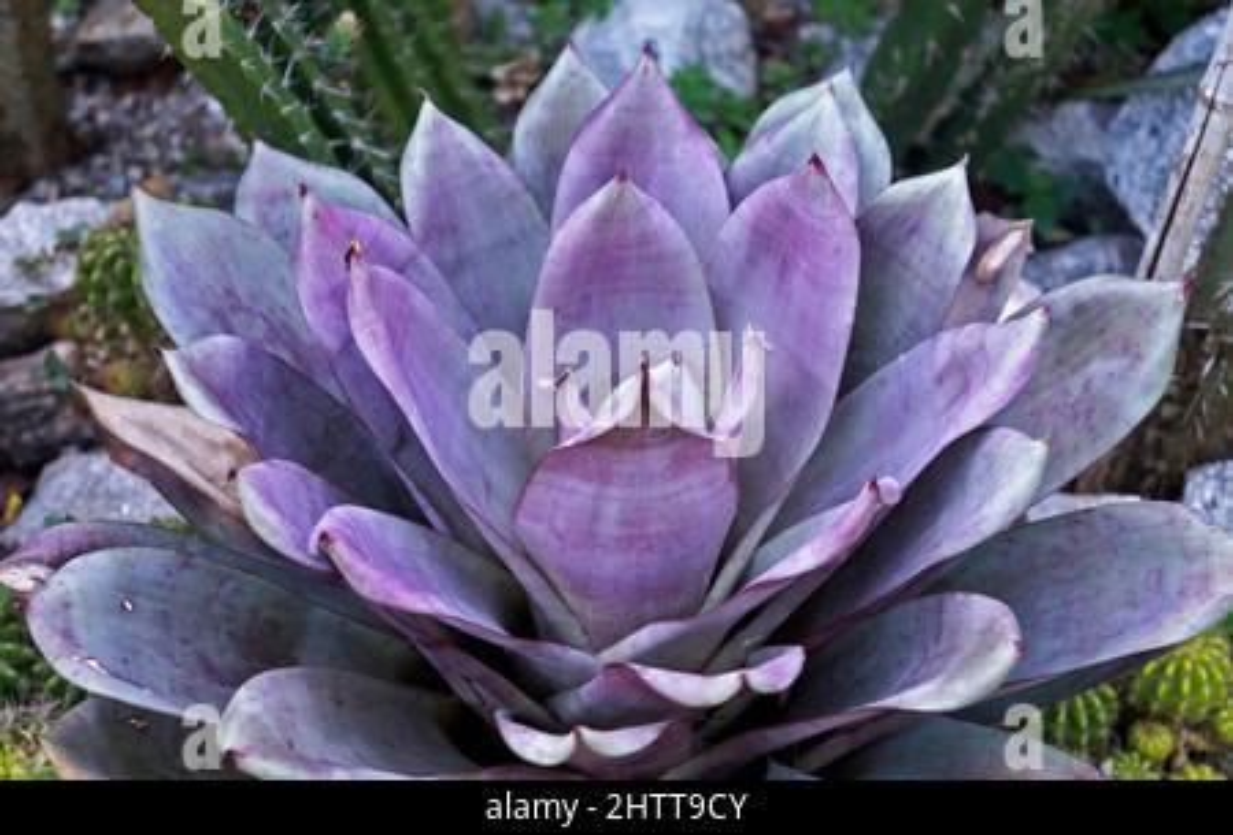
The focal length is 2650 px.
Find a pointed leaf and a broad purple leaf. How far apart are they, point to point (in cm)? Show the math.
Pointed leaf: pixel (916, 412), depth: about 123.6 cm
Broad purple leaf: pixel (793, 316), depth: about 125.5 cm
Difference across the image: about 7.2 cm
Depth difference = 125.5 - 123.6 = 1.9 cm
Total distance = sqrt(difference across the image^2 + depth difference^2) = sqrt(7.2^2 + 1.9^2) = 7.4 cm
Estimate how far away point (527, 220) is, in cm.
131.7
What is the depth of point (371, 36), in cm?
175.5
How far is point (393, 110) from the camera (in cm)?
180.2
